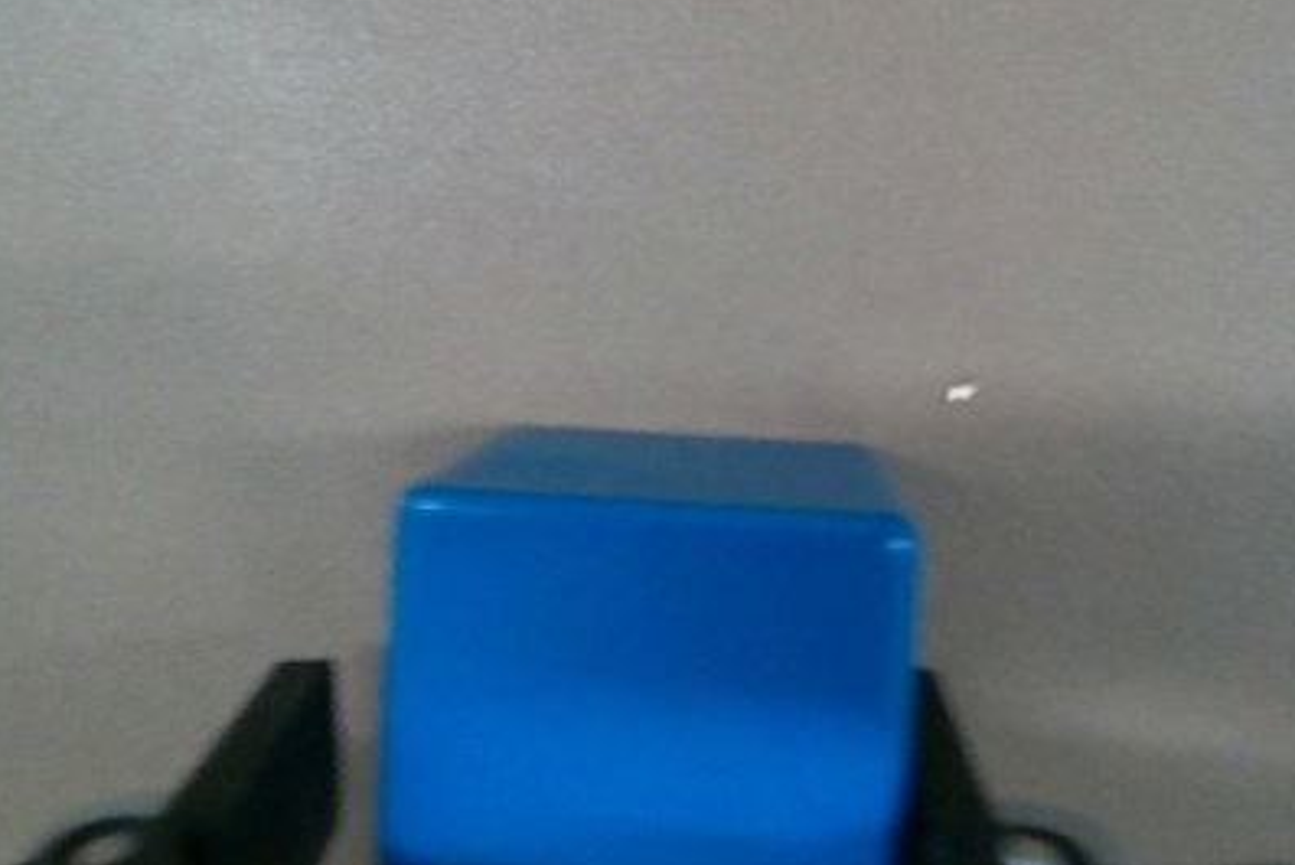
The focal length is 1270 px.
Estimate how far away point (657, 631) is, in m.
0.118
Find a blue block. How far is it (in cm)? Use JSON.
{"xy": [644, 752], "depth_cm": 11.8}
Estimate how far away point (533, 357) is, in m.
0.167
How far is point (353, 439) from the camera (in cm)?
16.8
